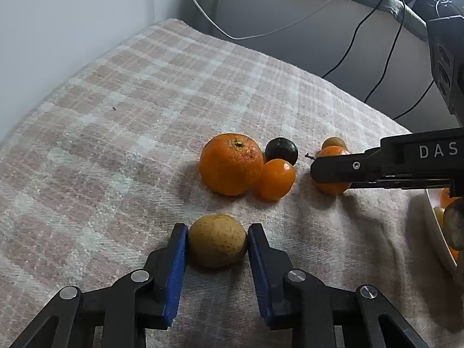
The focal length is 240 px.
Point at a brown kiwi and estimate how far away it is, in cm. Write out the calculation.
Pixel: (218, 240)
Edge pixels: (188, 243), (247, 238)
Apparent size = sqrt((247 - 188)**2 + (243 - 238)**2) = 59 px
True size ~ 2.8 cm
Depth = focal length * true size / apparent size = 240 * 2.8 / 59 = 11.4 cm
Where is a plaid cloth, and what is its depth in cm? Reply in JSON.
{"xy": [113, 127], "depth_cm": 16.2}
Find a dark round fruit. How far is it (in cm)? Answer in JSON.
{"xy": [281, 150], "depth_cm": 17.3}
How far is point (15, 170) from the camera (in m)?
0.117
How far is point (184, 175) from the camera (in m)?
0.152
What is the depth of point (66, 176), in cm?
12.7
